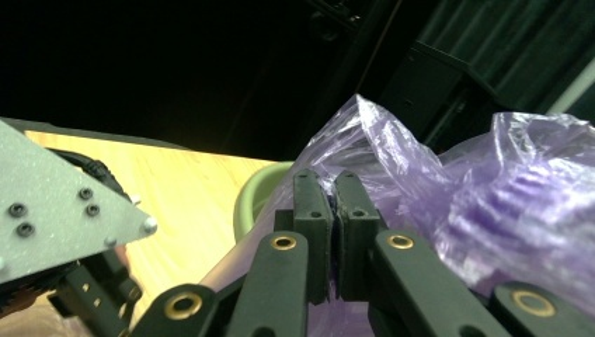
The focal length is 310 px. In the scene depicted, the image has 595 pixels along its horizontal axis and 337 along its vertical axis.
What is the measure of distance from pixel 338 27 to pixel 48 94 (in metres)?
1.224

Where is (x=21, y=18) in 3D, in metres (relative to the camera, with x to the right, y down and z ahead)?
(-0.891, -0.489, 0.986)

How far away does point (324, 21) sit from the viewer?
1378 mm

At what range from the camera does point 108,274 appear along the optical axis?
6.73 inches

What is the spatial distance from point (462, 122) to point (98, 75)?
1.925 meters

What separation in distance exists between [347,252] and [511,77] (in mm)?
2329

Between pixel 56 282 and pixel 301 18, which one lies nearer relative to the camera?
pixel 56 282

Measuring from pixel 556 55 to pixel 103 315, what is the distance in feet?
7.992

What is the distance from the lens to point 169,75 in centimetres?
126.8

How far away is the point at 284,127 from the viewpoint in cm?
163.8

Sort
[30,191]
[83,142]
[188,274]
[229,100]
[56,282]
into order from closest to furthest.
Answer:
[30,191]
[56,282]
[188,274]
[83,142]
[229,100]

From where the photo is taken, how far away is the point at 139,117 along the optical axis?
131.9cm

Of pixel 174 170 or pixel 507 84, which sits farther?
pixel 507 84

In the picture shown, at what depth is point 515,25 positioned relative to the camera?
70.66 inches

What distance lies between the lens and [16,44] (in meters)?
1.018

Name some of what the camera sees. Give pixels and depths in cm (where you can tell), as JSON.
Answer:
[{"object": "bucket", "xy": [254, 195], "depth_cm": 21.1}, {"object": "purple film", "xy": [505, 195]}]

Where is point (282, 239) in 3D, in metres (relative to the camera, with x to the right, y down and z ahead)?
(-0.003, 0.017, 0.074)

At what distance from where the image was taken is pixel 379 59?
4.866 feet
